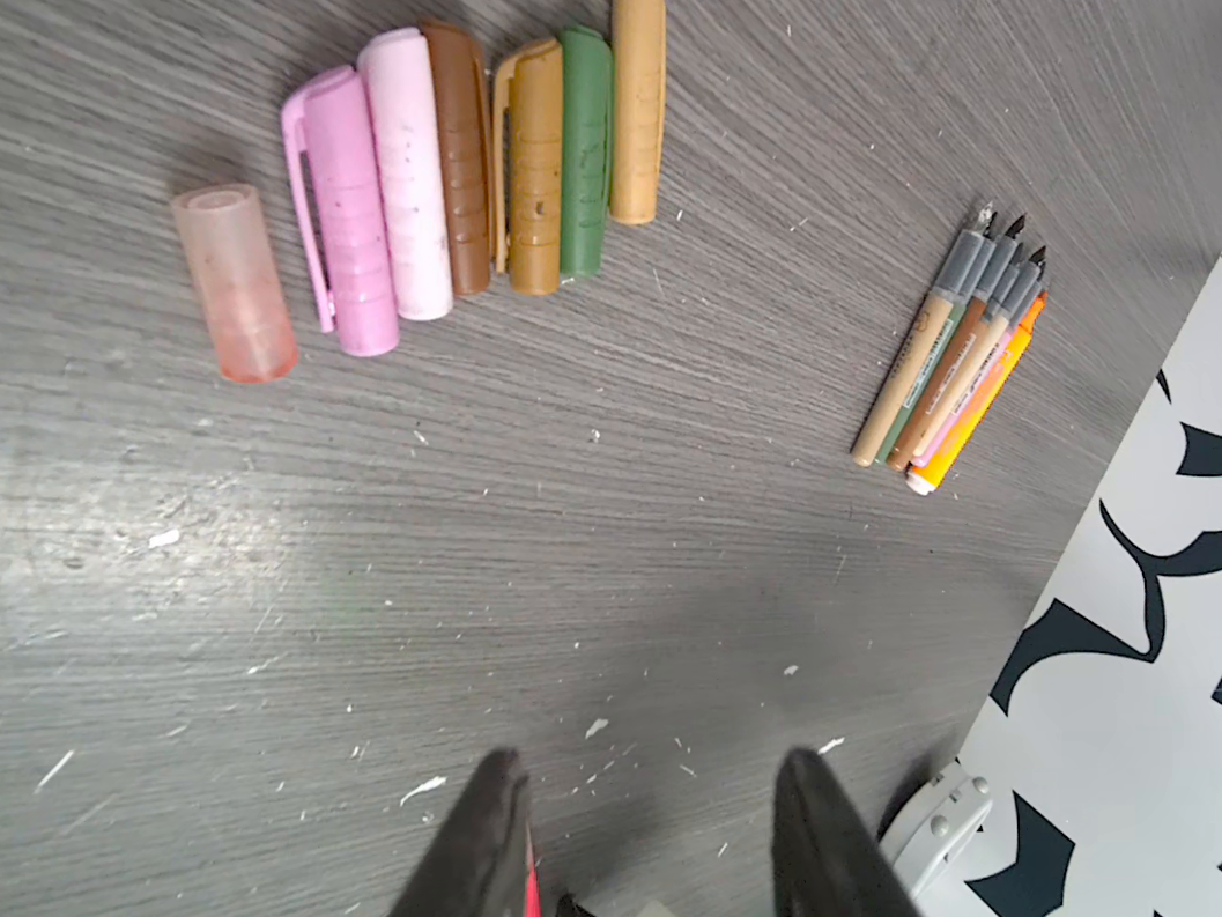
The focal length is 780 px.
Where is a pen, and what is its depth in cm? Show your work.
Pixel: (953, 285)
Edge pixels: (862, 465), (991, 208)
Apparent size = sqrt((991 - 862)^2 + (465 - 208)^2) = 288 px
Real size ≈ 12.6 cm
Depth = focal length * real size / apparent size = 780 * 12.6 / 288 = 34.1 cm
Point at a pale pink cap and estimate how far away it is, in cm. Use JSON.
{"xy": [220, 212], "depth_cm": 14.6}
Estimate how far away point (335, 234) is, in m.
0.165
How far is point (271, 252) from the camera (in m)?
0.159
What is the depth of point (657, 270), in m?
0.244
